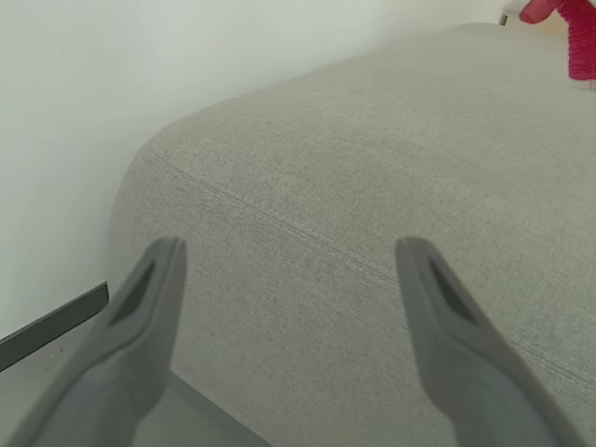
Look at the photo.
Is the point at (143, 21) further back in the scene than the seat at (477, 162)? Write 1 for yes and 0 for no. 1
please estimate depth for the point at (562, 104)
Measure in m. 0.623 metres
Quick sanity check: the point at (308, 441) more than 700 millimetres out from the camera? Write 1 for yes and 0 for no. 0
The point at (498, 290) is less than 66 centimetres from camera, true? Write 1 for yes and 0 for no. 1
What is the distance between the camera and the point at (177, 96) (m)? 0.660 metres
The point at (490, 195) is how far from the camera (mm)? 429 millimetres
